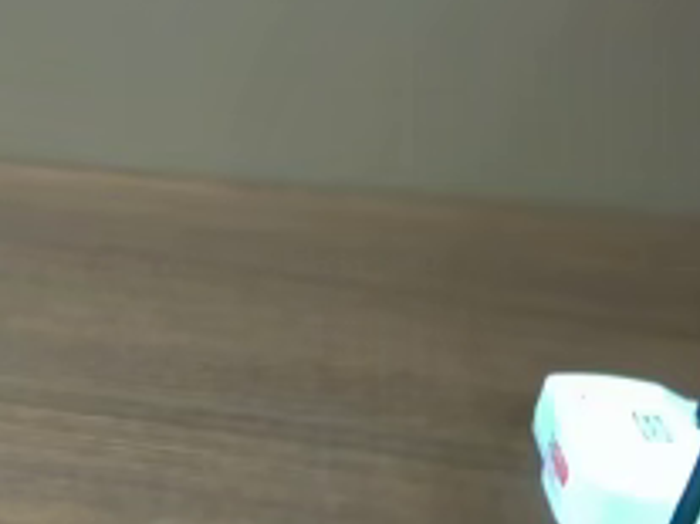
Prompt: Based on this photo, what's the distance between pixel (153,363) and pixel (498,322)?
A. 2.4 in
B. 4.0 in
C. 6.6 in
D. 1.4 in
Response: C. 6.6 in

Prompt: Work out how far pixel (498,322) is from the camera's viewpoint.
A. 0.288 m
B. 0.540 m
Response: B. 0.540 m

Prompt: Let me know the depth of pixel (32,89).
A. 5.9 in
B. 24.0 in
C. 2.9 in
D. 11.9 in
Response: B. 24.0 in

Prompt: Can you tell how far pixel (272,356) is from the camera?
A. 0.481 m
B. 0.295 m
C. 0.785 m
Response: A. 0.481 m

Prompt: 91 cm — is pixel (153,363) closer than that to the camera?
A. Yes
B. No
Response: A. Yes

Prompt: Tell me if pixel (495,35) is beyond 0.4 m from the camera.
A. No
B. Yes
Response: B. Yes

